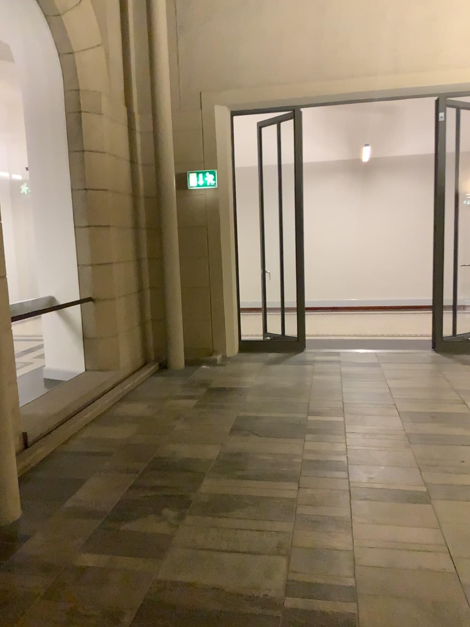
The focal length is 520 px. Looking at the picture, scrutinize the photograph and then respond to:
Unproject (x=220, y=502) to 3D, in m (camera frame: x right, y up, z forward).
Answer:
(-0.08, -1.13, 3.02)

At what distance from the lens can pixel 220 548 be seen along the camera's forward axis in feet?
8.43

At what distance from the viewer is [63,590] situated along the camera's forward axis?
90.8 inches

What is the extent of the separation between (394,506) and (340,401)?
1.82 meters

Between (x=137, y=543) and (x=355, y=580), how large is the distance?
107cm

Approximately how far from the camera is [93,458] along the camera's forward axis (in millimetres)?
3680

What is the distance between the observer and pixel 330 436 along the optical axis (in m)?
3.94

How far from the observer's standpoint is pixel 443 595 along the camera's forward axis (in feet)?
7.21

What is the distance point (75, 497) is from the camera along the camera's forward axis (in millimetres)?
3117

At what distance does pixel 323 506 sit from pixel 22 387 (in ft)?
8.25

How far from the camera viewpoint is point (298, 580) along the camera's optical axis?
232cm

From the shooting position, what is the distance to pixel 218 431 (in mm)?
4145

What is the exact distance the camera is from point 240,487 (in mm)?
3189

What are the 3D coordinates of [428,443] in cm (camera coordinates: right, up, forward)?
(139, -98, 373)

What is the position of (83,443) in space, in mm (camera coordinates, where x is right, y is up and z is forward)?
(-1142, -1035, 3953)

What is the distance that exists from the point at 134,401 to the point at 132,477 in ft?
5.47

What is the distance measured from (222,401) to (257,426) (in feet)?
2.45
